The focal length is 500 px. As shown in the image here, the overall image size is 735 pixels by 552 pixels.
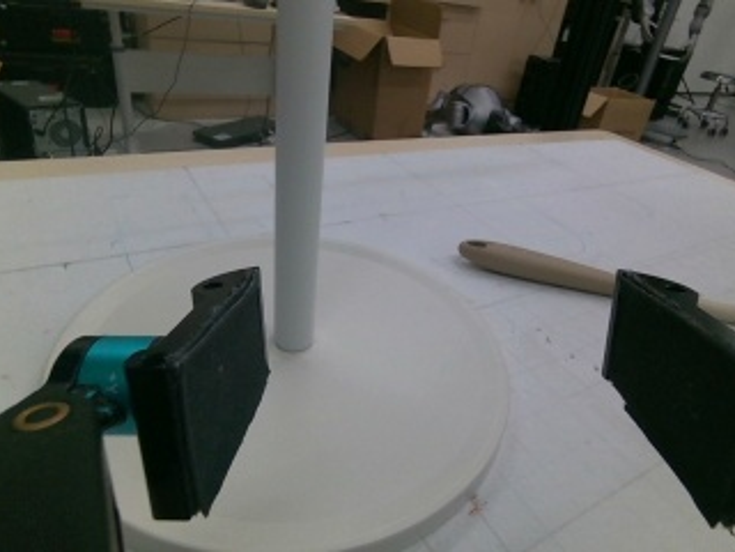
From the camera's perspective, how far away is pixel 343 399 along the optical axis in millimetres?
219

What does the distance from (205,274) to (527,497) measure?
0.200 metres

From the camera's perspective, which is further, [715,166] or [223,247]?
[715,166]

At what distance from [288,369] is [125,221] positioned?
0.634ft

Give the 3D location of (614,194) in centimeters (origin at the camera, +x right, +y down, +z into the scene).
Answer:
(25.7, -8.5, 50.7)

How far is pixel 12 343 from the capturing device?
241 mm

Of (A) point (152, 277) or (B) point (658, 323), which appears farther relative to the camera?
(A) point (152, 277)

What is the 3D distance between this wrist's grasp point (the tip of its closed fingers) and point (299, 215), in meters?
0.104

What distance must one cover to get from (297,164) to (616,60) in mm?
4099

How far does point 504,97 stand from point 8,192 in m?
3.381

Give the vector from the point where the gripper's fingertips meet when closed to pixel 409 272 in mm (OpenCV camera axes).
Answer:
(12, -10, 200)

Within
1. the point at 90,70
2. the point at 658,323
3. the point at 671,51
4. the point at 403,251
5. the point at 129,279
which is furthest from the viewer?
the point at 671,51

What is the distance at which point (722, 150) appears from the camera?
10.983ft

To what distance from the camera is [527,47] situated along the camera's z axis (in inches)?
125.66

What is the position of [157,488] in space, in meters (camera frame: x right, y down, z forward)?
(-0.031, 0.031, 0.074)

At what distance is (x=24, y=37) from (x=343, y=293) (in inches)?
112.52

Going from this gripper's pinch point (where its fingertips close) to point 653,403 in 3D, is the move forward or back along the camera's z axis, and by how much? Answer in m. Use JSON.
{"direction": "back", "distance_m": 0.027}

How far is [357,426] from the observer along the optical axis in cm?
20.7

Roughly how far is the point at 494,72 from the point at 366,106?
118.4 cm

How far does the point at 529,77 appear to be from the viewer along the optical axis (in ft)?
10.292

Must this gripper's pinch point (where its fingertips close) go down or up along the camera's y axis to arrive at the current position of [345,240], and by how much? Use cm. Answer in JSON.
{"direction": "up", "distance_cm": 3.3}

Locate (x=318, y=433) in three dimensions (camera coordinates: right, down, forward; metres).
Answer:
(-0.020, 0.064, 0.202)

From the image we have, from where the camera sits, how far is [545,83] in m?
3.051

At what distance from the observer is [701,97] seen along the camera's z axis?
4.069 m

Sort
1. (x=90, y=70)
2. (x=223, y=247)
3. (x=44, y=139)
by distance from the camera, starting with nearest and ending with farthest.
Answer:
(x=223, y=247) → (x=44, y=139) → (x=90, y=70)

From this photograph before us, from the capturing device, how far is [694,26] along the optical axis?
3.413m

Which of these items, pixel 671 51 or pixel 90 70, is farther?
pixel 671 51
